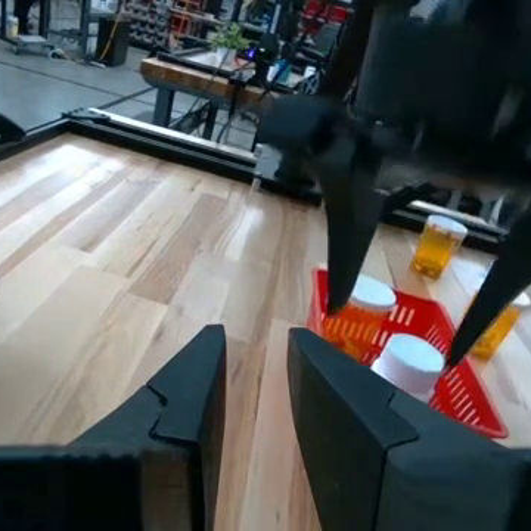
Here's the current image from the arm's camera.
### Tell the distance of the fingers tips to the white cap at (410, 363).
0.205 meters

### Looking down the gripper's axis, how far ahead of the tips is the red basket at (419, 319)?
0.262 meters

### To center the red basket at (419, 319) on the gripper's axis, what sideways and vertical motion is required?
0.156 meters to the right, 0.118 meters down

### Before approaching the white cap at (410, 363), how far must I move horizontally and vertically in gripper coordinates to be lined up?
0.103 meters to the right, 0.093 meters down

